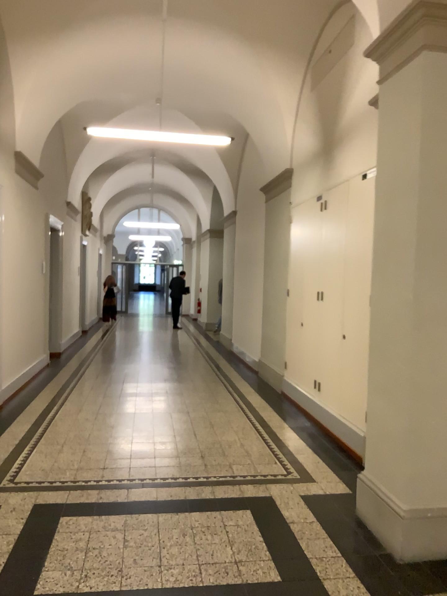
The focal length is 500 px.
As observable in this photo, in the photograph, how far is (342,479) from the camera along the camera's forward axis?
152 inches

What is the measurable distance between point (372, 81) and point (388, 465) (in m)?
3.39

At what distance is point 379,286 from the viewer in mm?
3135

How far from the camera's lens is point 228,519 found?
3.13 meters

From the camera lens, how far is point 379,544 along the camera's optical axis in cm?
288

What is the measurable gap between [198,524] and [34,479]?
4.42 ft

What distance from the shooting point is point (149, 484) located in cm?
363

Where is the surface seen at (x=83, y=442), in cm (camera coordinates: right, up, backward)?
(-125, -130, -445)

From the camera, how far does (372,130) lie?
4426 millimetres

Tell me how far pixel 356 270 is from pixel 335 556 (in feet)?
8.69

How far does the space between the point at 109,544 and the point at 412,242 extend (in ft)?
7.79

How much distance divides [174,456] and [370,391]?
184cm

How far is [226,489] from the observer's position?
11.8 ft

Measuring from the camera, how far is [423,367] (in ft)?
8.78

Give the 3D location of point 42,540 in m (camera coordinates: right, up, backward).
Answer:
(-1.03, -1.38, -2.84)

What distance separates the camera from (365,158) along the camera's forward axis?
4.48 metres

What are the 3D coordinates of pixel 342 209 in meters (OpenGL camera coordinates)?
(1.16, 0.85, -4.91)
